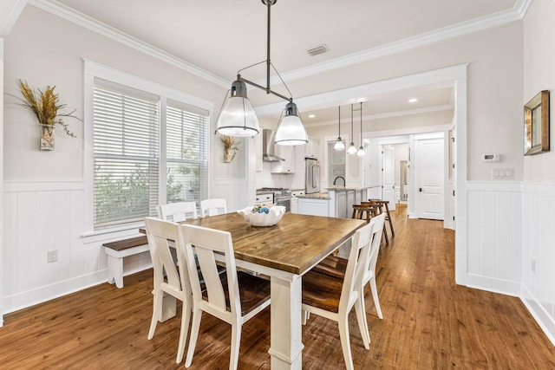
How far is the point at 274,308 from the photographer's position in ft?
4.25

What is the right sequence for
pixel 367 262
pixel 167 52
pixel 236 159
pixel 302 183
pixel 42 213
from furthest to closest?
pixel 302 183, pixel 236 159, pixel 167 52, pixel 42 213, pixel 367 262

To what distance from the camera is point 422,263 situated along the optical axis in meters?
3.28

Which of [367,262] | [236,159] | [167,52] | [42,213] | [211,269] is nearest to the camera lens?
[211,269]

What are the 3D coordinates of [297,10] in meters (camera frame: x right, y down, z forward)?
(0.20, -1.67, 2.41)

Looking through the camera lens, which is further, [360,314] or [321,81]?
[321,81]

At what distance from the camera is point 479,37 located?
2.60 meters

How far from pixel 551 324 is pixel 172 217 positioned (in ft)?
10.5

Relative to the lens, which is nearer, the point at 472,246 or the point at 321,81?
the point at 472,246

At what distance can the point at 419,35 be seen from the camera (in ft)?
9.26

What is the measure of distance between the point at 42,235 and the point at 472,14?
462 cm

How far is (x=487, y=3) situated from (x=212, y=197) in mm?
3922

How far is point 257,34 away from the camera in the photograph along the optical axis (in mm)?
2814

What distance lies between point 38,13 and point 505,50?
444cm

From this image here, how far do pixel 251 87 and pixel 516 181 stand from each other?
378cm

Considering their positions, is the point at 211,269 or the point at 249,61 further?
the point at 249,61

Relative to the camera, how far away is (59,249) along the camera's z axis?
7.97ft

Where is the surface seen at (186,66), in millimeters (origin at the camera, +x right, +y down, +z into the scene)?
(-1297, -1684, 3559)

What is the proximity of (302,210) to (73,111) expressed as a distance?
10.4 feet

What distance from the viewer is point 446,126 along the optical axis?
544 centimetres

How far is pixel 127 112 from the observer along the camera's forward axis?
2980mm

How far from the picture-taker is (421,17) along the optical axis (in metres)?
2.52

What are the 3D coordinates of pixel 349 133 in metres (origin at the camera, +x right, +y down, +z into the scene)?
(1.90, -1.36, 6.59)
